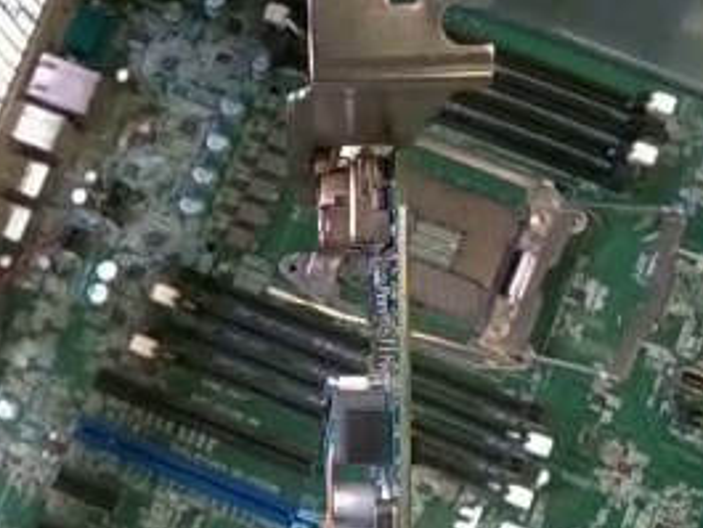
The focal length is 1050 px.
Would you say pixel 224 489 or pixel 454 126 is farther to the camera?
pixel 454 126

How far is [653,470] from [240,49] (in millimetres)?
225

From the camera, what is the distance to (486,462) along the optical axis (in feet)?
1.269

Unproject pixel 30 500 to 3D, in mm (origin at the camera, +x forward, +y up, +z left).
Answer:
(391, -91, 124)

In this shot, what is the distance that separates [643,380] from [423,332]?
0.083 metres

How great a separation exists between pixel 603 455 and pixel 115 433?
0.182m

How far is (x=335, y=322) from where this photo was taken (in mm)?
398

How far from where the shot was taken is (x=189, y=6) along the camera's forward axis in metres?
0.419

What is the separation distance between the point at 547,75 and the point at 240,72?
0.119 meters

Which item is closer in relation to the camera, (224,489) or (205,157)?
(224,489)

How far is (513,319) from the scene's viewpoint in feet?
1.297

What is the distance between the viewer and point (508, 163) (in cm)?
40.9

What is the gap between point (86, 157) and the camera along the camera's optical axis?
408 mm

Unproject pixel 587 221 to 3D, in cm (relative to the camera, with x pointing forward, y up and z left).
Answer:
(40.5, 1.6, -8.9)

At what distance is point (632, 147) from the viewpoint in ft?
1.292

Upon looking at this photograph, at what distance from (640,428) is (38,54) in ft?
0.861

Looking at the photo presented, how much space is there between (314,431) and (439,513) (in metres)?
0.055

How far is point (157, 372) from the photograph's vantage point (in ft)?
1.301

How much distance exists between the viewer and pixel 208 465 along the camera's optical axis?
392 mm

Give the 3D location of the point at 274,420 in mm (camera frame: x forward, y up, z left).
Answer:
(394, -60, 30)
